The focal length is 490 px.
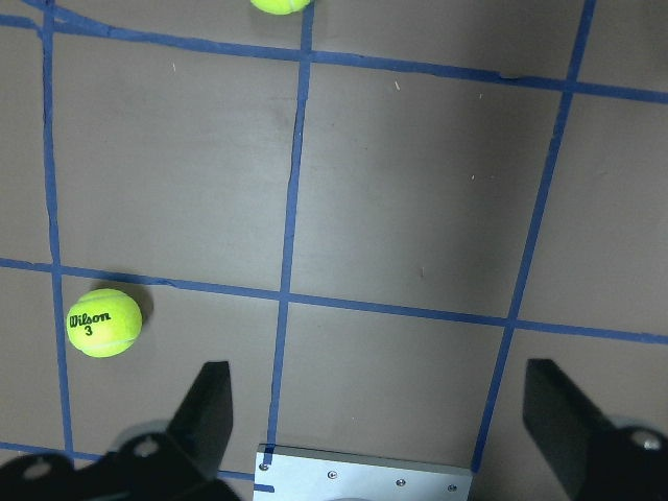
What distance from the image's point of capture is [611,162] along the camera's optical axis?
0.46 meters

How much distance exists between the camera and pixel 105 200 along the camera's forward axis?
0.48m

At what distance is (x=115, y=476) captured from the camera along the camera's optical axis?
9.1cm

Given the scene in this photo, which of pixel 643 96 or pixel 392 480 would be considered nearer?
pixel 643 96

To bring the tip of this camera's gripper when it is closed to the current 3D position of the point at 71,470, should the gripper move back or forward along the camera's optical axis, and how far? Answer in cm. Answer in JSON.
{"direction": "back", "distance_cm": 6.2}

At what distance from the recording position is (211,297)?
51.4cm

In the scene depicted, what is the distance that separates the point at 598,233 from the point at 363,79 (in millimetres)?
274

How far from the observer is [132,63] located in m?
0.44

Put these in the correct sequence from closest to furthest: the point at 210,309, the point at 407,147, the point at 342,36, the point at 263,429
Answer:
the point at 342,36
the point at 407,147
the point at 210,309
the point at 263,429

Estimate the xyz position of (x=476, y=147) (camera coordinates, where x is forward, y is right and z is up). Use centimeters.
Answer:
(45.9, 12.6, 9.5)

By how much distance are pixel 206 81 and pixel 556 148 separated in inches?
13.04

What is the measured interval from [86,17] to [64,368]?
369 mm

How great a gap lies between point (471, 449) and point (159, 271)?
401mm

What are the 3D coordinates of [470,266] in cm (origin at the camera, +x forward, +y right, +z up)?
(49.5, 12.9, -1.8)

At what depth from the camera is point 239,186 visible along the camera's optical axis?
477 mm

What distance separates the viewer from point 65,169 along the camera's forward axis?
476 millimetres

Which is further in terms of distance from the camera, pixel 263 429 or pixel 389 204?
pixel 263 429

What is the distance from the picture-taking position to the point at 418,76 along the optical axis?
0.44 metres

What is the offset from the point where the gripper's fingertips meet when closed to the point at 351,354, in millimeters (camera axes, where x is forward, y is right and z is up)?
(371, -2, -76)

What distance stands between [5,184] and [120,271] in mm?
138

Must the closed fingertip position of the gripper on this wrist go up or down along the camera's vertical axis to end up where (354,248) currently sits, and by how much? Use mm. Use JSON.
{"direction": "up", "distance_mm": 38}

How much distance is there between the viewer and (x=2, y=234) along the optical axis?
499 millimetres

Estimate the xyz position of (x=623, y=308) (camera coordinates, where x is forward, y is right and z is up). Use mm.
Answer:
(504, 291, -62)

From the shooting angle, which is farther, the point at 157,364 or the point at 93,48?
the point at 157,364

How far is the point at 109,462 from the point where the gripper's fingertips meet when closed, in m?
0.09

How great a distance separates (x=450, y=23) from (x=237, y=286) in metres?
0.32

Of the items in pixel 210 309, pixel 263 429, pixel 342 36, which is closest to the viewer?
pixel 342 36
